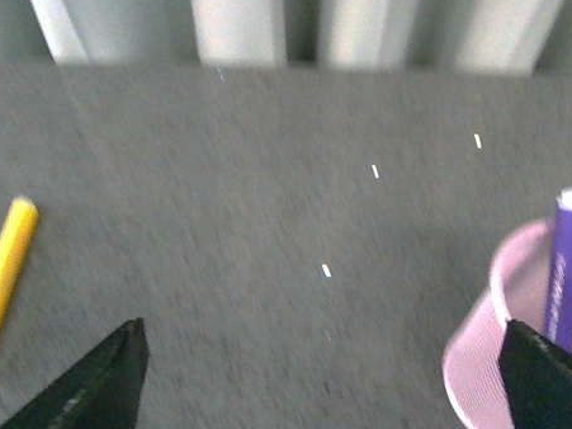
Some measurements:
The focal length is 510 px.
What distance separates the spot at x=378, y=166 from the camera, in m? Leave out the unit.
0.402
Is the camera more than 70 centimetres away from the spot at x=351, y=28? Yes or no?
No
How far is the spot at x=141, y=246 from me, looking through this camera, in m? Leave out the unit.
0.344
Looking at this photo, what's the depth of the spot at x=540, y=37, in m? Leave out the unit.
0.454
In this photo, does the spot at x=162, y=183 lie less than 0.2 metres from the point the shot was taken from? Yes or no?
No
